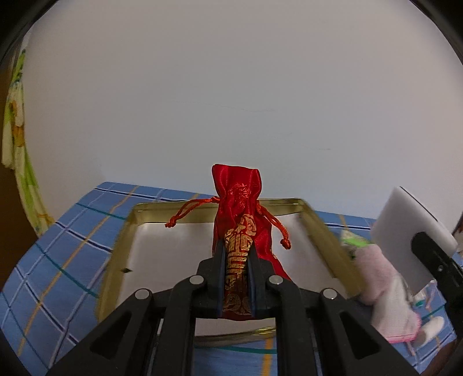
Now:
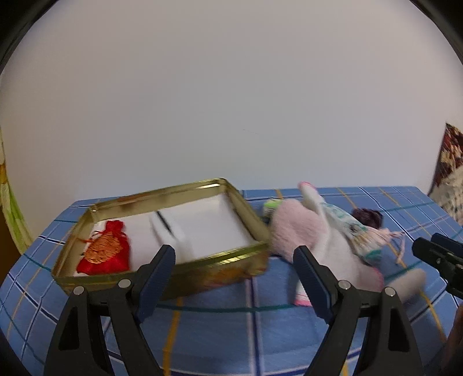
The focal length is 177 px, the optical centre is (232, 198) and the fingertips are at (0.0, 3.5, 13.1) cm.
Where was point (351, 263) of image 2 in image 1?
[405, 308]
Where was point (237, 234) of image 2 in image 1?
[316, 265]
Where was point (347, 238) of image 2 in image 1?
[405, 286]
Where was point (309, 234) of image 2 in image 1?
[385, 281]
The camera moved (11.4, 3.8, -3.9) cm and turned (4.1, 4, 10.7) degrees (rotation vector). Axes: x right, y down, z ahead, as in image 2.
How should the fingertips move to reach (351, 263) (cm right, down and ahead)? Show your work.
Same point in image 1: (405, 308)
Lens distortion: too large to triangulate
Estimated depth ~ 15.8 cm
Right of the camera ~ 13.5 cm
Down from the camera ~ 7.3 cm
Offset = (right, down, depth) - fingertips = (13.5, 7.3, 15.8) - (0.0, 3.5, 13.1) = (13.5, 3.8, 2.7) cm
Between the fingers? no
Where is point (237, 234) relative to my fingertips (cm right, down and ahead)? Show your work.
Same point in image 1: (316, 265)
Lens distortion: too large to triangulate
Estimated depth ~ 25.2 cm
Right of the camera = (x - centre x) * depth / focal length = (237 - 232) * 25.2 / 177 = 0.7 cm
Down from the camera = (y - centre y) * depth / focal length = (234 - 198) * 25.2 / 177 = 5.1 cm
Offset = (right, down, depth) - fingertips = (0.7, 5.1, 25.2) - (0.0, 3.5, 13.1) = (0.7, 1.6, 12.1) cm
Between the fingers? no
